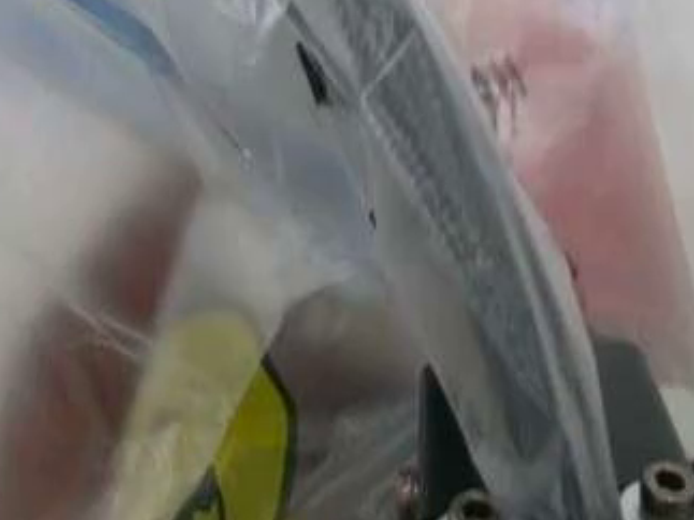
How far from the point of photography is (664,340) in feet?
0.911

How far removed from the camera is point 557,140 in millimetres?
284

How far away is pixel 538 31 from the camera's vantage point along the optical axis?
0.271 meters

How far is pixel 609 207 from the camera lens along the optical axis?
276mm

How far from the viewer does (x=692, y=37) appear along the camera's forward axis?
35.7 cm

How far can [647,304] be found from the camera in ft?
0.914

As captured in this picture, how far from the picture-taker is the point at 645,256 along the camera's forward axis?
272mm

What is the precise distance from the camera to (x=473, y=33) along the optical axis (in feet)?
0.967

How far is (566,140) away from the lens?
0.281 metres
